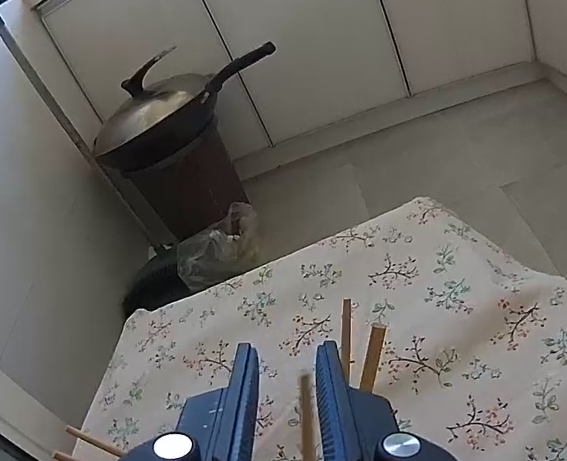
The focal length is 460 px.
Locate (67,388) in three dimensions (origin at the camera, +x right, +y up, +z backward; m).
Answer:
(-0.395, -0.284, -0.734)

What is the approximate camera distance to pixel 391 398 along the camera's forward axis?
38.3cm

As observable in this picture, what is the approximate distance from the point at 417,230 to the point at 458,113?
832mm

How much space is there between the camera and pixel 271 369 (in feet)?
1.492

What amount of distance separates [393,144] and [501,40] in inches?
17.38

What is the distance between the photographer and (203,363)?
498 mm

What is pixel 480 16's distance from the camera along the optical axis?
3.445 feet

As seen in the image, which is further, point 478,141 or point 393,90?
point 393,90

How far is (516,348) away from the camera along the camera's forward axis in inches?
14.62

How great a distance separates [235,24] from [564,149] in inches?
33.53

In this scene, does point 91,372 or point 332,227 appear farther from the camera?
point 332,227

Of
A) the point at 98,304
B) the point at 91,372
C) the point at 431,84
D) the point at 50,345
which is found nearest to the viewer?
the point at 50,345

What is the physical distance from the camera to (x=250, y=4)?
1025 millimetres

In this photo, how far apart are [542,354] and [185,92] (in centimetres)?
82.1

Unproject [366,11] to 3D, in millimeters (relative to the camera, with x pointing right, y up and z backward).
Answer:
(206, 550, -1046)

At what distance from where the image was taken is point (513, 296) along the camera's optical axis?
40.3 centimetres

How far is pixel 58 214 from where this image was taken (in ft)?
2.911

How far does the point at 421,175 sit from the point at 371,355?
0.914 metres

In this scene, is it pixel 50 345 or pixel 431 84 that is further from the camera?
pixel 431 84

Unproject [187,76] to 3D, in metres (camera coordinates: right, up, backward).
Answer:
(-0.216, 0.349, -0.982)

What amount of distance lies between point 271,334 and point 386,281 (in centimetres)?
13.8

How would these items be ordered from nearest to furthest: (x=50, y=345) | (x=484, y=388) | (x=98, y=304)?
(x=484, y=388) < (x=50, y=345) < (x=98, y=304)

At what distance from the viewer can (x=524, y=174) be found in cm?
92.6
